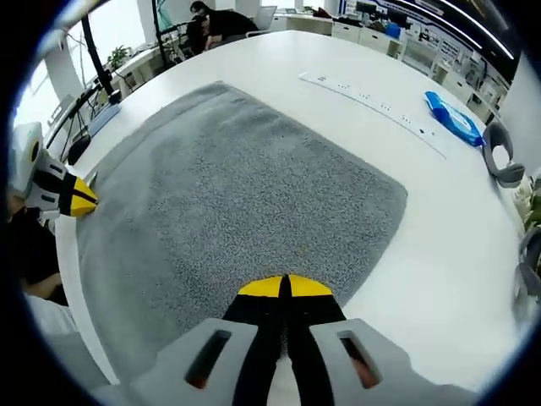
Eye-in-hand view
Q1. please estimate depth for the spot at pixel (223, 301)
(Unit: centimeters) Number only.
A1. 10.6

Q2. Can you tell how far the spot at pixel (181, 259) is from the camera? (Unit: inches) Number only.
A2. 4.8

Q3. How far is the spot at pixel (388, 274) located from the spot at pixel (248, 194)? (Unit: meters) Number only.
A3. 0.138

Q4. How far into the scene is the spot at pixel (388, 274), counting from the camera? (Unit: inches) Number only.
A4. 4.7

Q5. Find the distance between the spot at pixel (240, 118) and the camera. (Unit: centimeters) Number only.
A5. 20.3

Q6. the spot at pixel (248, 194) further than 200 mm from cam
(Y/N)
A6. N

